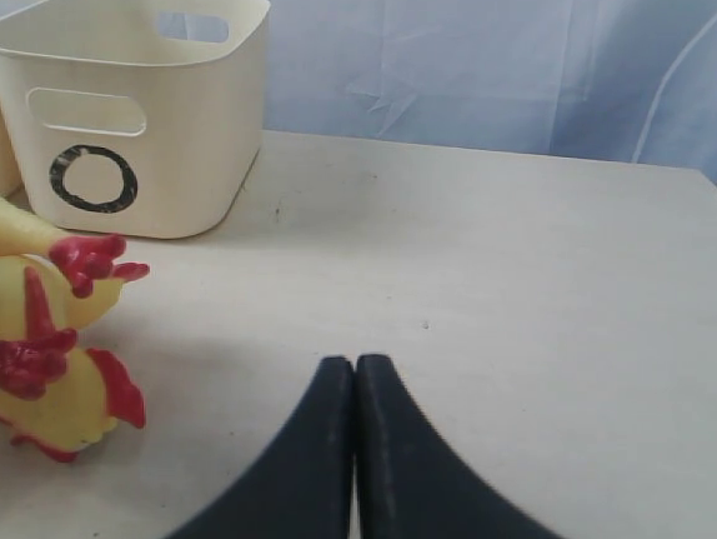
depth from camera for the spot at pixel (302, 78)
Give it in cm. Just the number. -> 77.6
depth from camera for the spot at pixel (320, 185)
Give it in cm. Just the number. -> 58.7
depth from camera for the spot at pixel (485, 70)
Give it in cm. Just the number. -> 74.2
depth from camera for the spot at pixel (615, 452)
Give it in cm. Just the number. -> 35.5
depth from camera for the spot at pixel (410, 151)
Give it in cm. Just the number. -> 66.2
